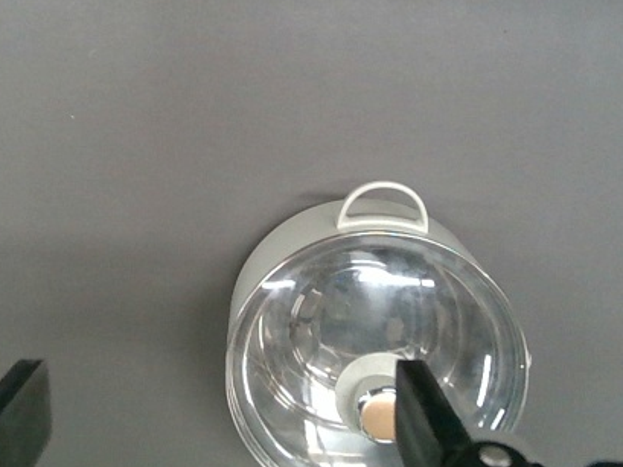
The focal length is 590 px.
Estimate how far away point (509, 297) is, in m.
0.592
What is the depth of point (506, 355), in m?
0.473
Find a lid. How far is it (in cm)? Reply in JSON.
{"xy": [361, 300], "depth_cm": 58.0}
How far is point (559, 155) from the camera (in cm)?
57.0
